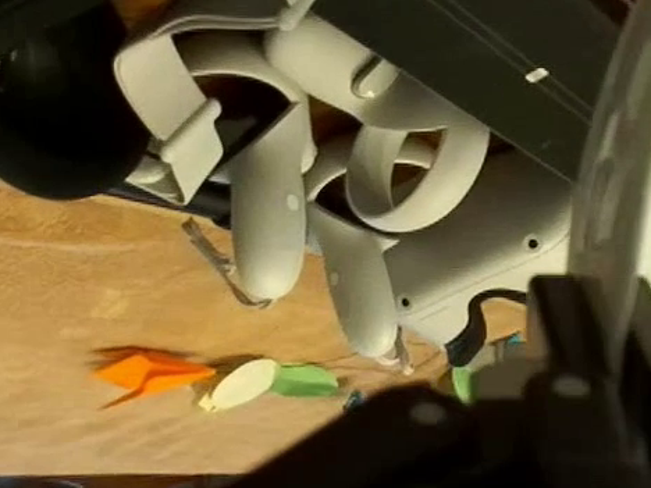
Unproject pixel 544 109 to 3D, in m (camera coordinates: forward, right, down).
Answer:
(0.488, 0.106, -0.065)

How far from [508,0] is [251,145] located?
0.17 m

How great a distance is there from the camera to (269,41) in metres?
0.49

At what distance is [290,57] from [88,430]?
2.116 feet

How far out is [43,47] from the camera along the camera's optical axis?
1.436 feet

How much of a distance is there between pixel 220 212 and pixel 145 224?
96 mm

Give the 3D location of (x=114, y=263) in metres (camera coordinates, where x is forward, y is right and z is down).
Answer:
(0.718, -0.144, 0.013)

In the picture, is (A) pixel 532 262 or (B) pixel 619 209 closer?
(B) pixel 619 209

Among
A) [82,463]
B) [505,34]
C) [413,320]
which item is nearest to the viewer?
[505,34]

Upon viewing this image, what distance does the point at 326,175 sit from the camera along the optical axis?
1.975 ft

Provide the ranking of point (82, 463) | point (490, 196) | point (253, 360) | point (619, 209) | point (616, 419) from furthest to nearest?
point (82, 463), point (253, 360), point (490, 196), point (619, 209), point (616, 419)

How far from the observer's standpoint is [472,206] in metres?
0.61

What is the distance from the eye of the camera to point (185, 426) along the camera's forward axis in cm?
105.9

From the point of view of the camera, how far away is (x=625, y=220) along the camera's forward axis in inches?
5.85

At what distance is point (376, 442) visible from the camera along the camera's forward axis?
113 millimetres

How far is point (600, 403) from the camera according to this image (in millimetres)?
122

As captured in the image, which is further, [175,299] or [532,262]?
[175,299]

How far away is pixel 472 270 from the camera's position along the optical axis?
0.61 meters

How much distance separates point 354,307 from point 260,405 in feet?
1.46

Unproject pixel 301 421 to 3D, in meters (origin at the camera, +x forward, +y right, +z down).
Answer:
(1.103, -0.025, 0.191)

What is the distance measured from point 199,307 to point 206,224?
24.4cm

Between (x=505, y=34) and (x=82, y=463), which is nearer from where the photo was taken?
(x=505, y=34)
